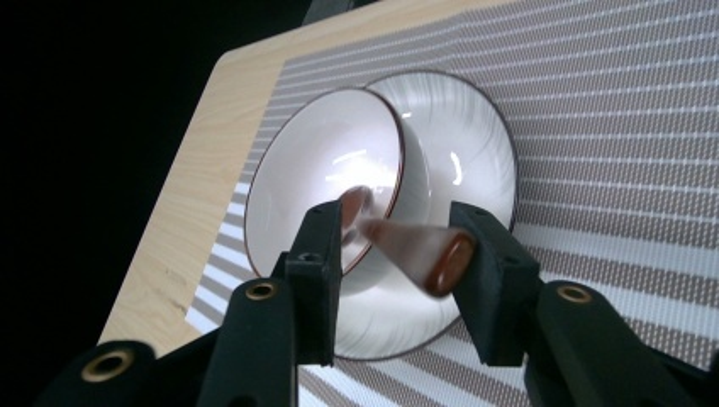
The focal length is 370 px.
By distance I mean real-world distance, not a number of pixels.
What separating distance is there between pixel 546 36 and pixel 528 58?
0.016m

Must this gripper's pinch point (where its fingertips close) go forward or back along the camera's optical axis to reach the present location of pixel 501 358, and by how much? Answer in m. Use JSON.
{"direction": "back", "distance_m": 0.036}

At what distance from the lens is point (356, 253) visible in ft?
0.529

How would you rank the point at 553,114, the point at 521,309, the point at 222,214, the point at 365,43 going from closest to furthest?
the point at 521,309
the point at 553,114
the point at 365,43
the point at 222,214

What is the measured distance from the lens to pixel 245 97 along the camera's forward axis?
1.489ft

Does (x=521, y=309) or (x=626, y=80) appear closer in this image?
(x=521, y=309)

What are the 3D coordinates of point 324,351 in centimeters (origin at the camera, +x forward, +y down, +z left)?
(7.8, 3.1, 0.7)

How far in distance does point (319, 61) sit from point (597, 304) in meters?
0.356

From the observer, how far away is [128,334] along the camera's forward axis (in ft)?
1.457

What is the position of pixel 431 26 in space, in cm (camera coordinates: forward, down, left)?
(28.7, -13.8, -5.7)

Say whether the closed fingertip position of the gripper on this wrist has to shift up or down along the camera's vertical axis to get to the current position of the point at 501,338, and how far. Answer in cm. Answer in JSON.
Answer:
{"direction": "down", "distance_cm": 2.1}

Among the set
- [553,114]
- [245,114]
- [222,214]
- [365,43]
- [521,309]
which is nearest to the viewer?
[521,309]

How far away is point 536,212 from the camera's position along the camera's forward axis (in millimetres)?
191

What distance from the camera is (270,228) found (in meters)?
0.227

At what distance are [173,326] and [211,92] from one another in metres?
0.324

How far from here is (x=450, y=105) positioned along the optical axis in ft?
0.750

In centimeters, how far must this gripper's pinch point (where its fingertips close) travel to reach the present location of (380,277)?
7.4

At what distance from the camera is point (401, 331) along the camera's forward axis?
0.655 feet

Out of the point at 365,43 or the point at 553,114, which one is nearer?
the point at 553,114

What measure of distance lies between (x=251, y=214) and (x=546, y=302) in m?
0.188

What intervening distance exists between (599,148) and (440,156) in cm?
8.5

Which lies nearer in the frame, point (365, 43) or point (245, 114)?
point (365, 43)

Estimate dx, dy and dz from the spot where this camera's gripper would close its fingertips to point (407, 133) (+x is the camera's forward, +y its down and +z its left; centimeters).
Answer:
(5.8, -3.9, -1.4)

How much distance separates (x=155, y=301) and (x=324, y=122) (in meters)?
0.340

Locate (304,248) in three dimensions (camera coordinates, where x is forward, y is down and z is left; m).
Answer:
(0.079, 0.010, 0.012)

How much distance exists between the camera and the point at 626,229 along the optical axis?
0.538ft

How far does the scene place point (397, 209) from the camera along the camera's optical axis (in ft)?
0.520
